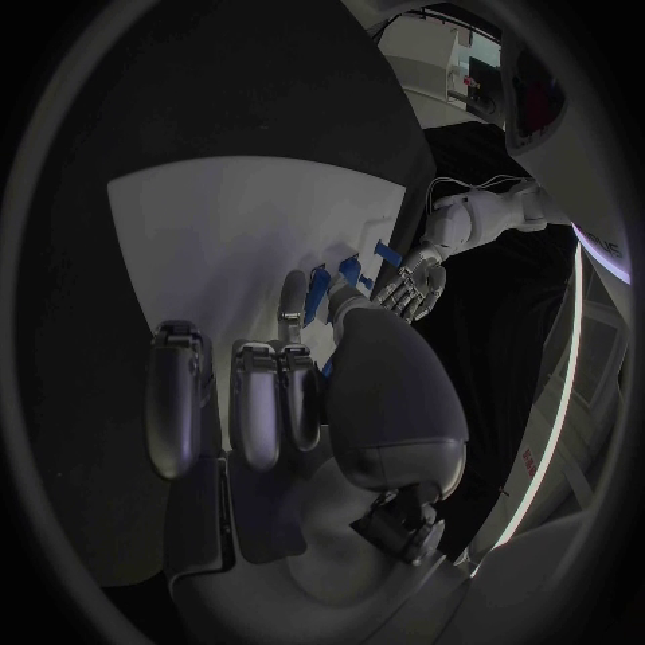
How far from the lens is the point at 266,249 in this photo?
4.42 inches

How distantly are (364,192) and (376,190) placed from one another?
0.034 metres

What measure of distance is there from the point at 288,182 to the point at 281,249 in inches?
1.49

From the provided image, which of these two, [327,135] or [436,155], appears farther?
[436,155]

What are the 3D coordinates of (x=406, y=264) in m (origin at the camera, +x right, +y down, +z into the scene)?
(0.189, -0.099, 0.353)

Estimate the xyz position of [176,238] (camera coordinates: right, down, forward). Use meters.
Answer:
(-0.063, -0.030, 0.064)

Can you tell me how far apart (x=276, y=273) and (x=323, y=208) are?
0.190ft

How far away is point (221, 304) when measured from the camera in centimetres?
10.2

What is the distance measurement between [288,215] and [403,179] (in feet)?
0.878

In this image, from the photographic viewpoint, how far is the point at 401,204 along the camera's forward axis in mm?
301

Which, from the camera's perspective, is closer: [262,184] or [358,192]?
[262,184]

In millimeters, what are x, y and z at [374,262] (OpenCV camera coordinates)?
(101, -86, 313)

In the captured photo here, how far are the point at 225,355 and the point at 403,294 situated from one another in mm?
352

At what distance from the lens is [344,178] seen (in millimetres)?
140

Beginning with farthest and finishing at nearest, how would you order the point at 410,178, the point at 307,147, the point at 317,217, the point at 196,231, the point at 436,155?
the point at 436,155
the point at 410,178
the point at 317,217
the point at 307,147
the point at 196,231

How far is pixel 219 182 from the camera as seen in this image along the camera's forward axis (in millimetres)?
68

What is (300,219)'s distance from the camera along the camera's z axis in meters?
0.124

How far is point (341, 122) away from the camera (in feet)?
0.345

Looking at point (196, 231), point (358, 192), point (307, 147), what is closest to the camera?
point (196, 231)

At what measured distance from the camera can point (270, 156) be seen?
0.082 metres

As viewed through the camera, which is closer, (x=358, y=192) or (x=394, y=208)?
(x=358, y=192)

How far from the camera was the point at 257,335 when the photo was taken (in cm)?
14.6

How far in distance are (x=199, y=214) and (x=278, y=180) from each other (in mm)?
49
